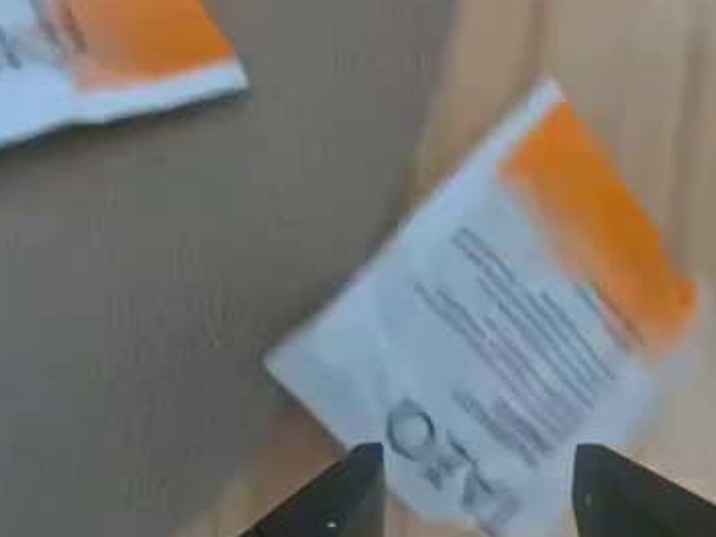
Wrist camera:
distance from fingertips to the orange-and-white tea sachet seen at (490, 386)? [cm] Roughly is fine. Close to 3 centimeters.
